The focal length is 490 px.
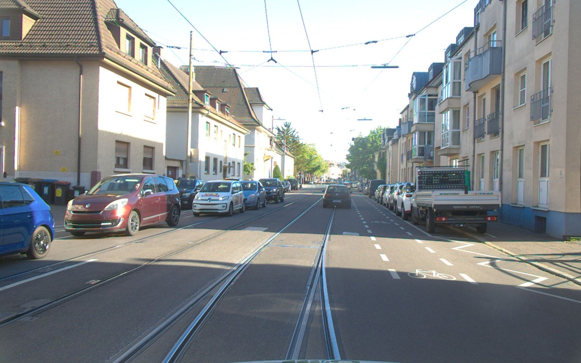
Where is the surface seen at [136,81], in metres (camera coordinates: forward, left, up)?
(27.47, 8.91, 5.20)

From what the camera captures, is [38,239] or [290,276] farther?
[38,239]

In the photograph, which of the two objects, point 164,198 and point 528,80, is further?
point 528,80

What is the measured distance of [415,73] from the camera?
47096mm

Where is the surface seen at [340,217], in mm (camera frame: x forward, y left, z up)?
(21642, -2025, -1640)

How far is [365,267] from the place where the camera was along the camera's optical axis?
9008mm

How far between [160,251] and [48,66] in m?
17.6

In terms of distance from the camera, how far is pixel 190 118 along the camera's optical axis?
3626 cm

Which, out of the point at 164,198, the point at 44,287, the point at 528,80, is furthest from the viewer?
the point at 528,80

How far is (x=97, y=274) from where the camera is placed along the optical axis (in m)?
7.69

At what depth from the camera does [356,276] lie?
8.04 m

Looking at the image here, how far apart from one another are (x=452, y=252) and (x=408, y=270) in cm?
350

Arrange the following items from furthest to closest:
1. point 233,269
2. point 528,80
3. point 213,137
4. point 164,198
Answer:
1. point 213,137
2. point 528,80
3. point 164,198
4. point 233,269

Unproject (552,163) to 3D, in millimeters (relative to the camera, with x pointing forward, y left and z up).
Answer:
(15712, -8257, 464)

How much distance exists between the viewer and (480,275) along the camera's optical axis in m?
8.84

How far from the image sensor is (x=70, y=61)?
23.4 metres

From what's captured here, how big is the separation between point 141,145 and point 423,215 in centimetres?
1700

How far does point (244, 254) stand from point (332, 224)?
858cm

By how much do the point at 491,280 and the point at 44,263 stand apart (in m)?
7.80

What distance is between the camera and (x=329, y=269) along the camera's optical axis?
8699 millimetres

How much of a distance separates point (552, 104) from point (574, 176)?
8.11 ft

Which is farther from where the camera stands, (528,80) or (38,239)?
(528,80)

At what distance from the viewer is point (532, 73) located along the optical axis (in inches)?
687
